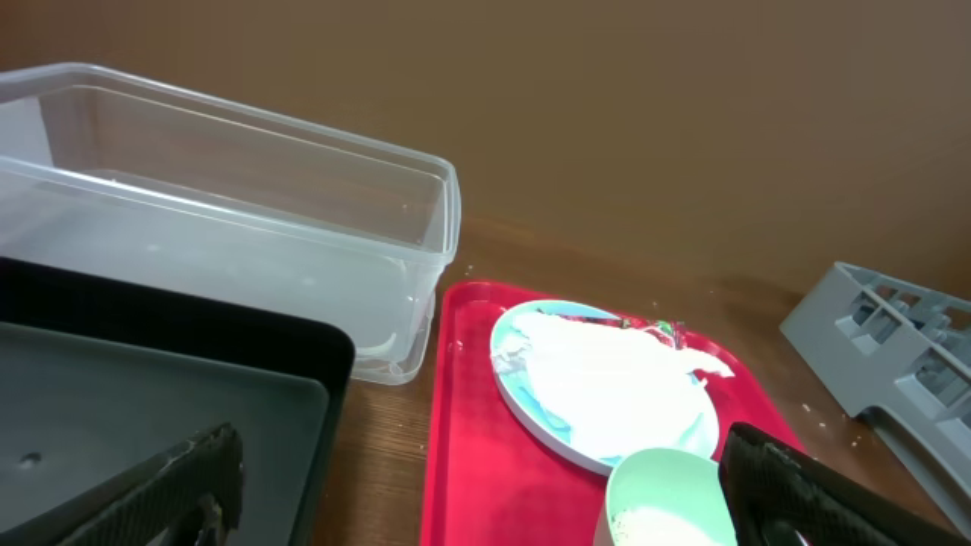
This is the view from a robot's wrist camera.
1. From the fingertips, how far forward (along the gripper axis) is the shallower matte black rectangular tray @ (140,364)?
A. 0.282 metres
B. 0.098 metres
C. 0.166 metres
C
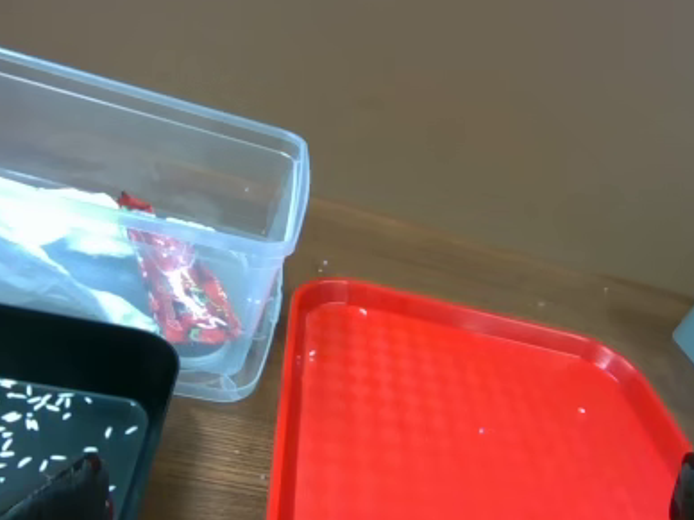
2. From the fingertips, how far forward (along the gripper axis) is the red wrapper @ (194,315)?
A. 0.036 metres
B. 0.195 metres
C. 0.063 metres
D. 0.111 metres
B
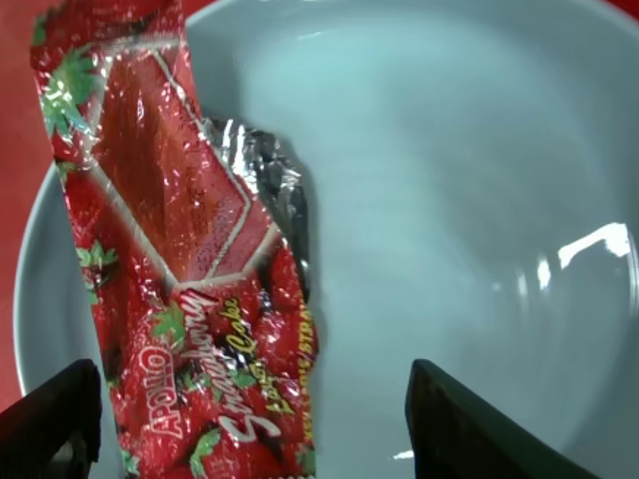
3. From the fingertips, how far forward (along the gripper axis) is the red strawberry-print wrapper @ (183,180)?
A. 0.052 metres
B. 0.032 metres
B
